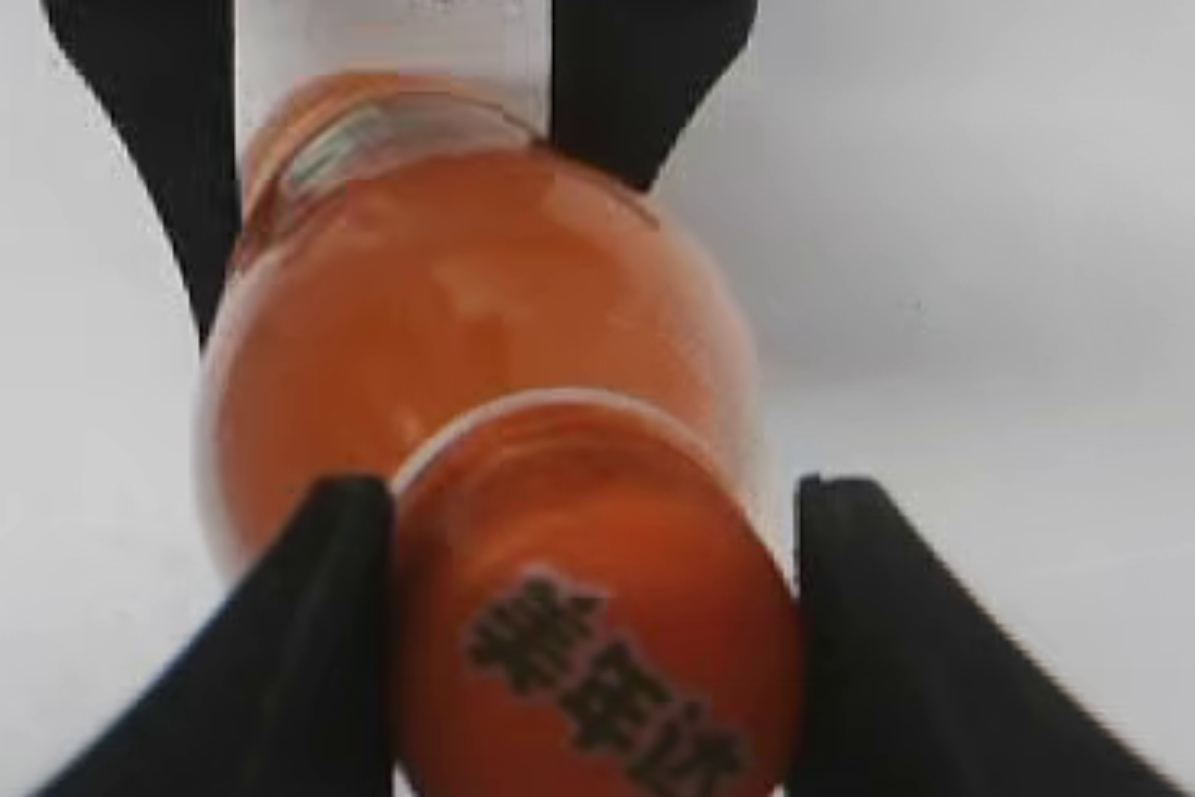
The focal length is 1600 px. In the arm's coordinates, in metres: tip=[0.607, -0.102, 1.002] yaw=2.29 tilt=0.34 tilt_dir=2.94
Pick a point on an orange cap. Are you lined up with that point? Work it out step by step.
Orange cap: at (602, 684)
Spot straight below the gripper: (599, 613)
Error right in the image ≈ -0.005 m
Error up in the image ≈ 0.003 m
Image right, in the arm's axes = (cos(yaw), sin(yaw)) = (cos(2.29), sin(2.29)) = (-0.659, 0.752)
Image up, in the arm's axes = (-sin(yaw), cos(yaw)) = (-0.752, -0.659)
Move = error right * image right + error up * image up = -0.005 * (-0.659, 0.752) + 0.003 * (-0.752, -0.659) = (0.001, -0.006) m
Target = tip + move = (0.607, -0.102) + (0.001, -0.006) = (0.608, -0.108) m
Length of the move = sqrt(0.001^2 + (-0.006)^2) = 0.006 m
Lined up (within 0.02 m)? 0.006 < 0.02, so yes
